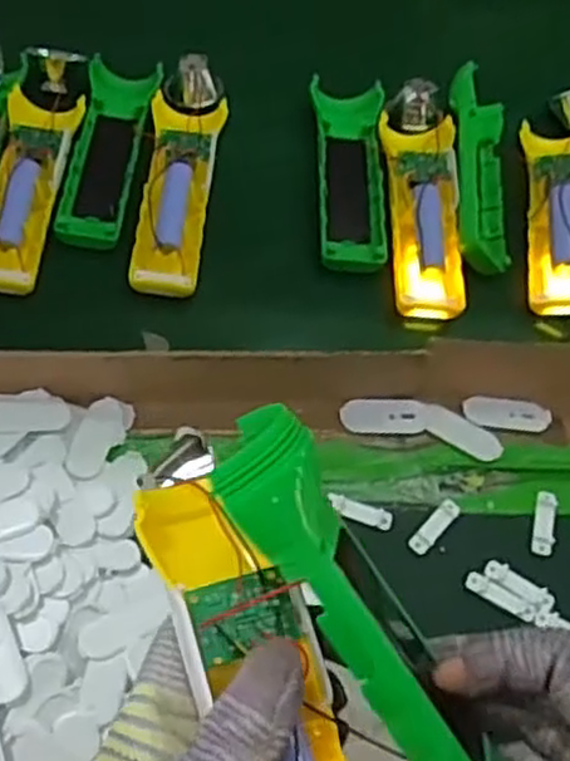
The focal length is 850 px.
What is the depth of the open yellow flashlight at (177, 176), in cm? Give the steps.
Endpoints: (198, 53), (164, 296)
Real size ≈ 16.7 cm
Size in the image = √((198 - 164)² + (296 - 53)²) = 245 px
Distance from the camera = focal length · real size / size in the image = 850 · 16.7 / 245 = 57.9 cm
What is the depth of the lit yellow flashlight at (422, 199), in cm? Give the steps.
Endpoints: (411, 79), (434, 321)
Real size ≈ 16.6 cm
Size in the image = √((434 - 411)² + (321 - 79)²) = 243 px
Distance from the camera = focal length · real size / size in the image = 850 · 16.6 / 243 = 58.1 cm
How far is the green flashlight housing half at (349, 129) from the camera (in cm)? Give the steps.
Endpoints: (348, 97), (350, 272)
Real size ≈ 12.1 cm
Size in the image = √((350 - 348)² + (272 - 97)²) = 175 px
Distance from the camera = focal length · real size / size in the image = 850 · 12.1 / 175 = 58.8 cm
